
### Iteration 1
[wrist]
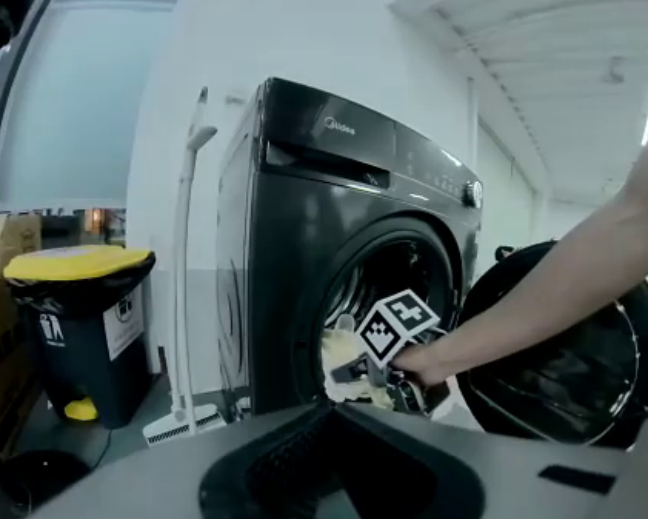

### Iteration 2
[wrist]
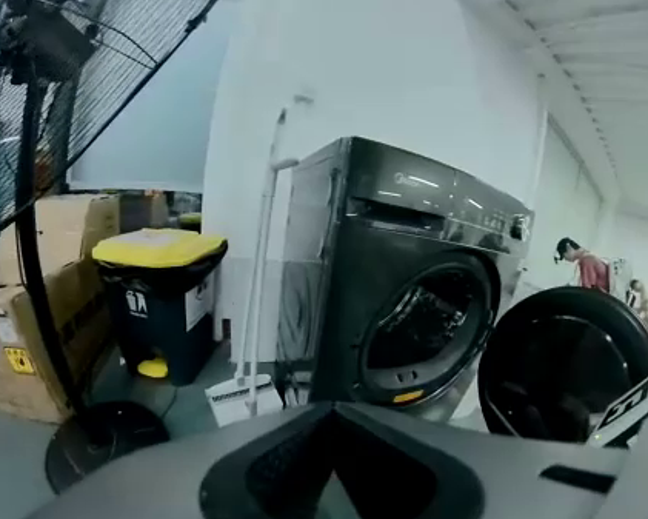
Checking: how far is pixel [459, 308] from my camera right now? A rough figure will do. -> ~0.67 meters
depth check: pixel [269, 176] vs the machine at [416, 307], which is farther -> the machine at [416, 307]
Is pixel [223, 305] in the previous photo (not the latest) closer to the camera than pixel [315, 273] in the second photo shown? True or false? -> false
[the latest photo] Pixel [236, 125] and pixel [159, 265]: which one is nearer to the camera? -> pixel [159, 265]
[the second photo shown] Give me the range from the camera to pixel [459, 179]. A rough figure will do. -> ~0.39 meters
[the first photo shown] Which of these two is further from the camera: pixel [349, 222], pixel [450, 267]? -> pixel [450, 267]
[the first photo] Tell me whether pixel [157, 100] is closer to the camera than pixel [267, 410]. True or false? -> false
